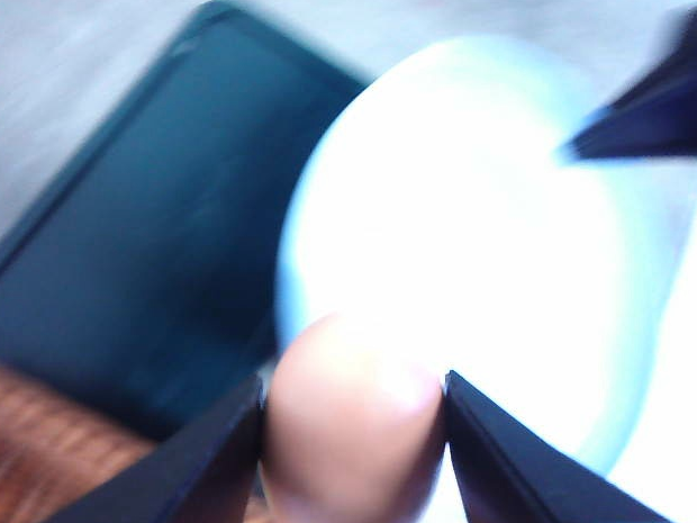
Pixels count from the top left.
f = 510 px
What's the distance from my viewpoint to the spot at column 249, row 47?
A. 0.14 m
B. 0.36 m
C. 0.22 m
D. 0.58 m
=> B.
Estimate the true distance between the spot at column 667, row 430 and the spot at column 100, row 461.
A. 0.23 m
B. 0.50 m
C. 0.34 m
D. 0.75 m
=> C.
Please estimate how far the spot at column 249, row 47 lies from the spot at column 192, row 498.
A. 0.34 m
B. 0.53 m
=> A.
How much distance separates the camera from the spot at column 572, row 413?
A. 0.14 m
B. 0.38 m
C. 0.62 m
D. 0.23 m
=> D.
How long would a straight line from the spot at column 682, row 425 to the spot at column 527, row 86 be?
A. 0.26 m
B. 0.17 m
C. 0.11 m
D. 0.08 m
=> A.
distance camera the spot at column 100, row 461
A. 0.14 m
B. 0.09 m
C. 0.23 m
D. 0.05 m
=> C.
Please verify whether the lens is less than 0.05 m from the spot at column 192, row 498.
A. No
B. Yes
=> A.
